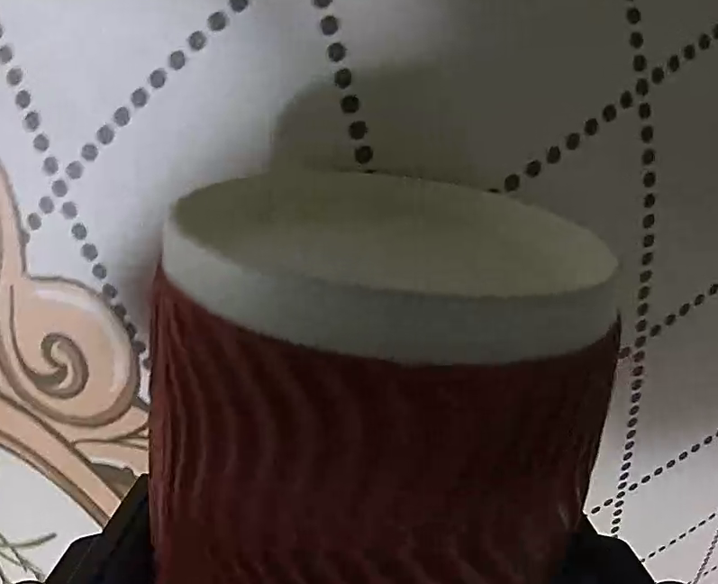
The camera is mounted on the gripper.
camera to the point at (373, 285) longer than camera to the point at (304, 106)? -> no
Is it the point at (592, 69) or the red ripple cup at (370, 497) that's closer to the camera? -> Of the point at (592, 69) and the red ripple cup at (370, 497), the lower depth value goes to the red ripple cup at (370, 497).
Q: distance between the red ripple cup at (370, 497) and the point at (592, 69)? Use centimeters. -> The point at (592, 69) lies at a distance from the red ripple cup at (370, 497) of about 8.5 centimetres.
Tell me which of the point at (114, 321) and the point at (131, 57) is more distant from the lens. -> Given the point at (114, 321) and the point at (131, 57), the farther one from the lens is the point at (114, 321).
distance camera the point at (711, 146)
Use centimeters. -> The range from the camera to the point at (711, 146) is 10.2 centimetres.
